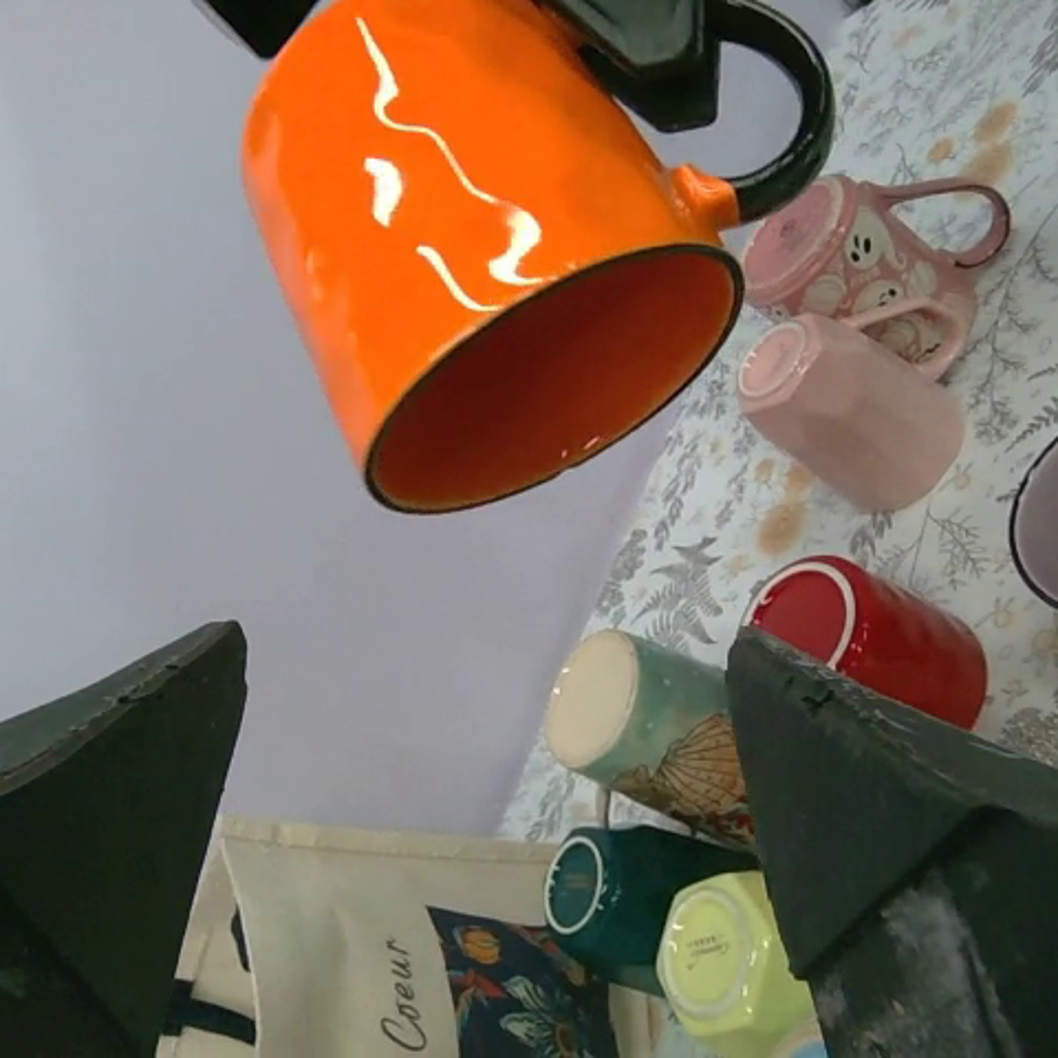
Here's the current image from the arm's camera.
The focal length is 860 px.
Would the pink mug located at [869, 419] make it through a 10 cm-wide passage?

yes

Give me the range from the camera to the pink mug located at [869, 419]. Use centimetres.

It's about 45.3 cm away.

The length of the pink mug located at [869, 419] is what, in centimetres?

Maybe 12.7 cm.

